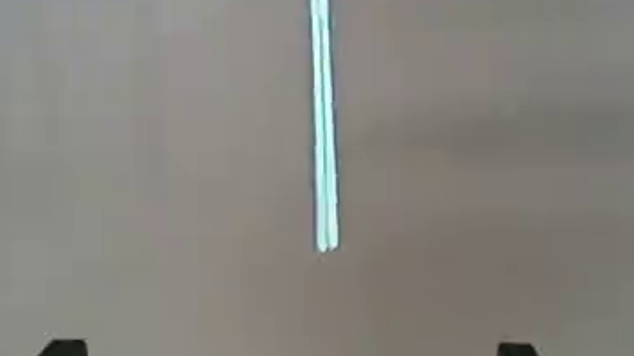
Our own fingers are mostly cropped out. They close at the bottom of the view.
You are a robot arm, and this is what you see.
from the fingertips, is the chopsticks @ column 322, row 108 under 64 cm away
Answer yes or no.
Yes
